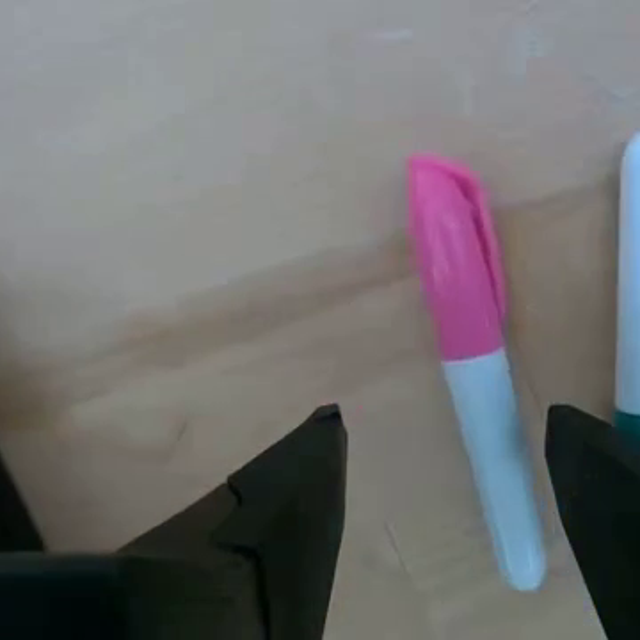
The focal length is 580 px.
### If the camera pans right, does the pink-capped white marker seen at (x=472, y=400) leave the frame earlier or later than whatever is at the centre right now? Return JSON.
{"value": "later"}

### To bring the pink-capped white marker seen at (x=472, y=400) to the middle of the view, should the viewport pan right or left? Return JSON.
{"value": "right"}

